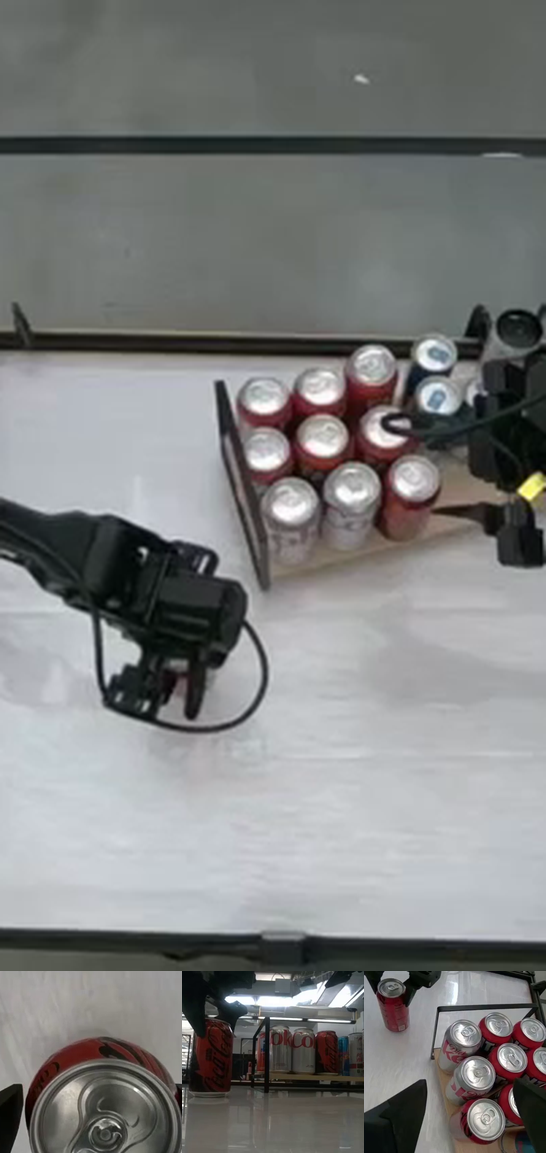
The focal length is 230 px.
the red cola can near [103, 1123] depth value - 8.4 centimetres
nearer item, the point at [140, 1070] vs the point at [26, 1027] - The point at [140, 1070]
camera range to the point at [19, 1052] - 19.8 centimetres
the point at [104, 982] range from camera - 19.2 centimetres
the point at [164, 1041] depth value - 20.2 centimetres
camera-to-point at [1, 1000] distance - 19.1 centimetres
the point at [114, 1131] z distance from camera - 8.5 centimetres
